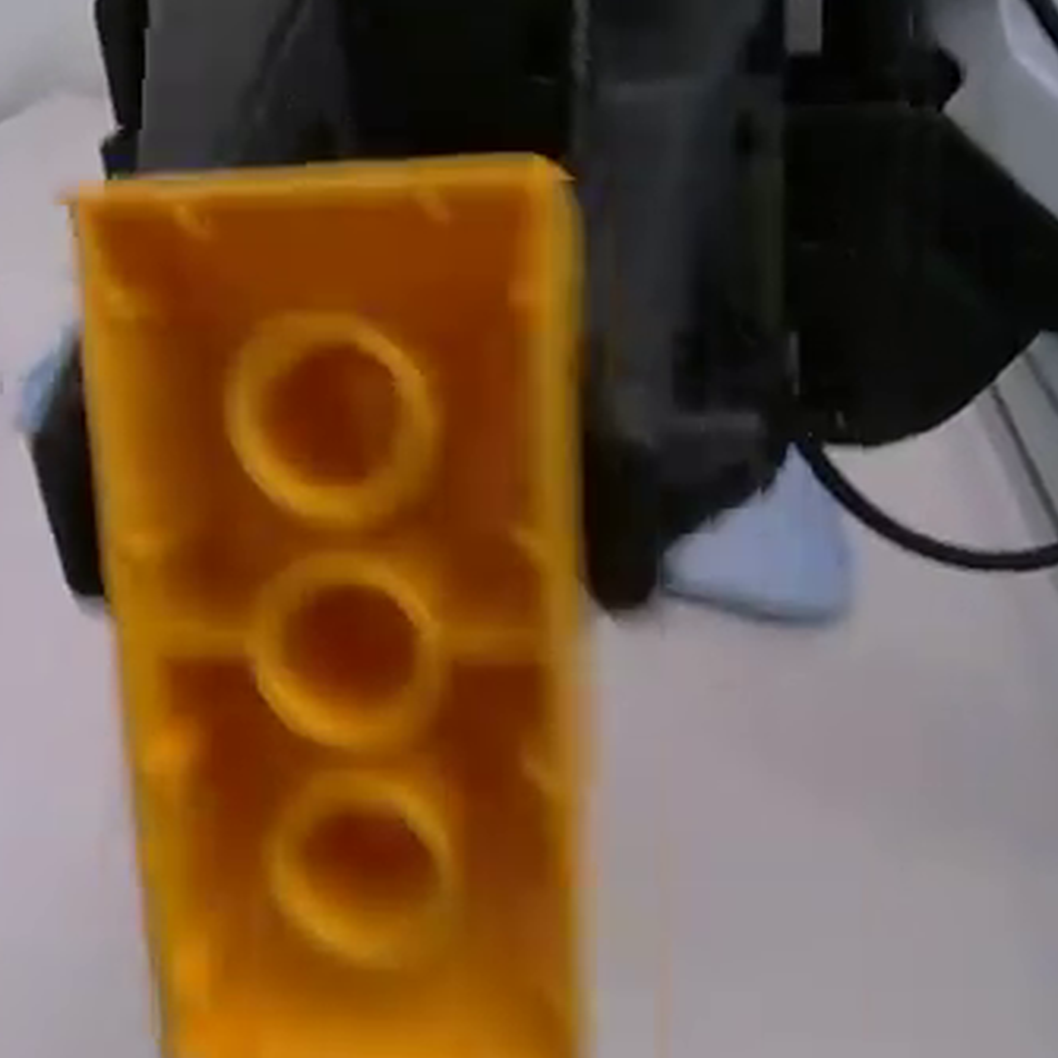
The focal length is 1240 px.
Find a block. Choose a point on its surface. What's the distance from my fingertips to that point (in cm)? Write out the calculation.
Where the fingertips would meet: at (541, 942), depth ≈ 9.5 cm
Block: at (330, 355), depth ≈ 7.8 cm
Forward = object depth - fingertip depth = 7.8 - 9.5 = -1.7 cm
Right of the fingertips ≈ -1.3 cm
Down from the fingertips ≈ -4.3 cm
Total distance = sqrt(forward^2 + right^2 + down^2) = sqrt((-1.7)^2 + (-1.3)^2 + (-4.3)^2) = 4.8 cm
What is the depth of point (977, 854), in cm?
44.5
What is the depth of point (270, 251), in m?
0.076
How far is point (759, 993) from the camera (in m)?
0.374
